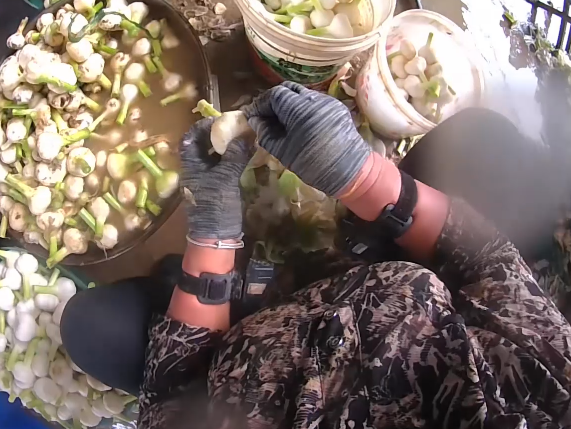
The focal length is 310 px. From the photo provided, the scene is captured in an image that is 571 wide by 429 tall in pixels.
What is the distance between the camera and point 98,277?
0.719 m

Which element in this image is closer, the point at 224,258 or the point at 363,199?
the point at 363,199

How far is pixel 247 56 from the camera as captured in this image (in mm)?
685

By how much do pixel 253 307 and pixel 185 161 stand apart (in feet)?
0.617

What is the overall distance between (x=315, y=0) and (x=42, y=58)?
1.733ft

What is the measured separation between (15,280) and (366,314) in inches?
27.45

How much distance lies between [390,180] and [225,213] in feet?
0.560

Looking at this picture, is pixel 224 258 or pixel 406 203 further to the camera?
pixel 224 258

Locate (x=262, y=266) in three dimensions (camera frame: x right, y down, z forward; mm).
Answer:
(-25, 59, 346)

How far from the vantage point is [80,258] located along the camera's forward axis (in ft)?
1.724

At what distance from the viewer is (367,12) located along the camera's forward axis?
1.719 ft

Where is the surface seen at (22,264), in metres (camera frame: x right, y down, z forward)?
(-0.554, 0.125, 0.473)

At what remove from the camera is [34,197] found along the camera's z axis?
0.435 metres

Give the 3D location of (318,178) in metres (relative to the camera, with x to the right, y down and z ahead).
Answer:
(0.032, -0.034, 0.290)

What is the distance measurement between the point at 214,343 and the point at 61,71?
51.7cm

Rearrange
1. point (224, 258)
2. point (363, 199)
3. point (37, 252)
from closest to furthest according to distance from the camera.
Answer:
point (363, 199) < point (224, 258) < point (37, 252)

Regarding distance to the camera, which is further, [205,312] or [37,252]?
[37,252]

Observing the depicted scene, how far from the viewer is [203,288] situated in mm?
312

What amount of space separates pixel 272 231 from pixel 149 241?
354 mm

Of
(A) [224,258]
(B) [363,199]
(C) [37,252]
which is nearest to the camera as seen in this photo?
(B) [363,199]

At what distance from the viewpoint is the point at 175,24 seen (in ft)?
1.602

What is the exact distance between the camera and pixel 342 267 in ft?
1.275

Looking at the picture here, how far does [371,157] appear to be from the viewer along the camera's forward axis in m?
0.305
